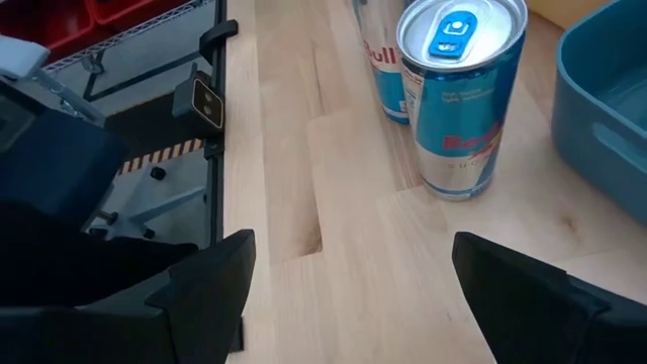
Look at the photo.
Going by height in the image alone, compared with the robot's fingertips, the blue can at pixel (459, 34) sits higher.
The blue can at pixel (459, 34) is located 9.9 centimeters from the end effector's fingertips.
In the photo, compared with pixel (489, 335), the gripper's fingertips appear higher.
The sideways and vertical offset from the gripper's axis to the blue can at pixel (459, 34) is 4.7 centimeters to the right and 6.7 centimeters up.
